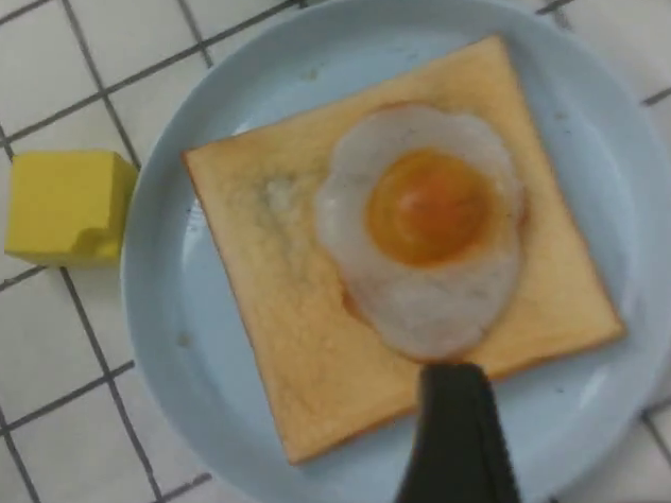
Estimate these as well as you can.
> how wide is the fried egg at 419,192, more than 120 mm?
No.
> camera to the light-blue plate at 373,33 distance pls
346 mm.
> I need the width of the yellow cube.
38 mm.
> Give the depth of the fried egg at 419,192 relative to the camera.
314 mm.
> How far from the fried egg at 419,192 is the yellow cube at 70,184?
116 mm.
